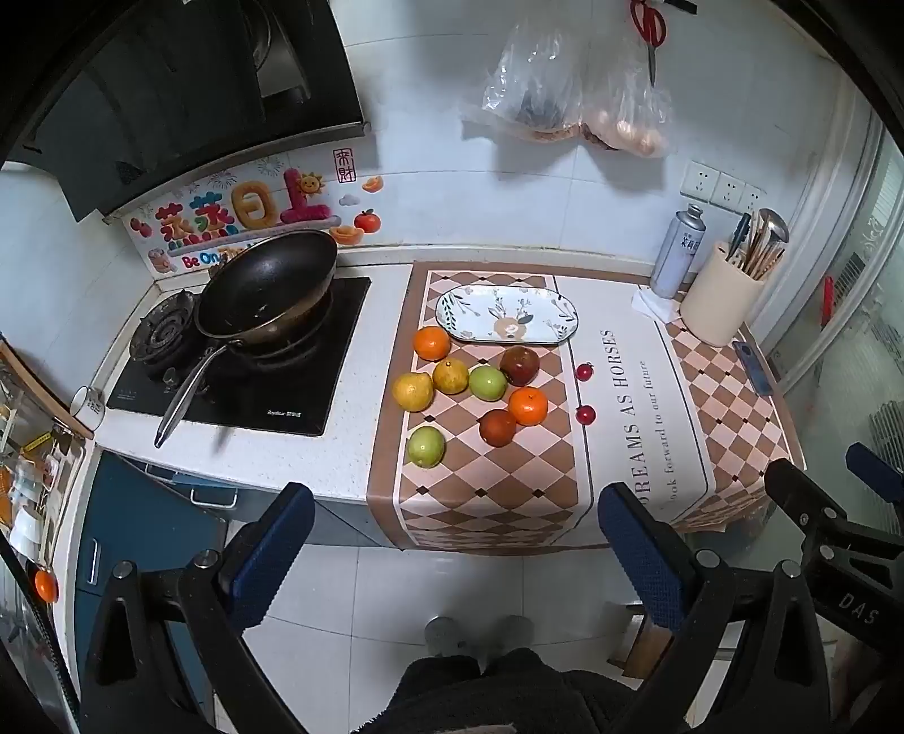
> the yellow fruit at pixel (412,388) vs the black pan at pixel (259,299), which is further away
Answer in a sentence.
The black pan is farther.
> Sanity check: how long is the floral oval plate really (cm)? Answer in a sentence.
My estimate is 28 centimeters.
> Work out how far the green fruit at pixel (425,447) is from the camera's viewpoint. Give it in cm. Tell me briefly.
Roughly 48 centimeters.
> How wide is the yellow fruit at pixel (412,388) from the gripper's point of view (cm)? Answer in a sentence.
I'd put it at 6 centimeters.
